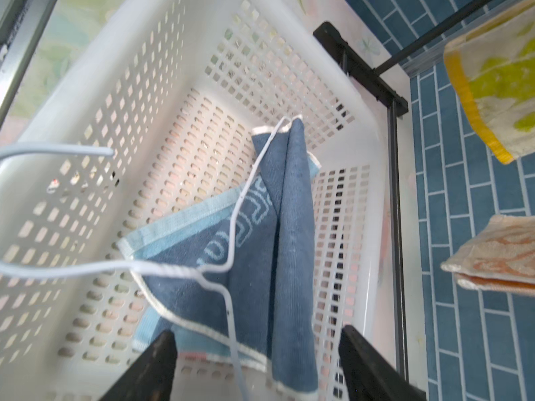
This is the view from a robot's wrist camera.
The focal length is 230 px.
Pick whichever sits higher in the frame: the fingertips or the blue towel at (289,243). the blue towel at (289,243)
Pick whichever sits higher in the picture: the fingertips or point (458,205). point (458,205)
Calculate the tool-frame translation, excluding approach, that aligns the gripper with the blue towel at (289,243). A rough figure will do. 35 mm right and 40 mm down
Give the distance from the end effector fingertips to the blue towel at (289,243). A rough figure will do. 132 mm
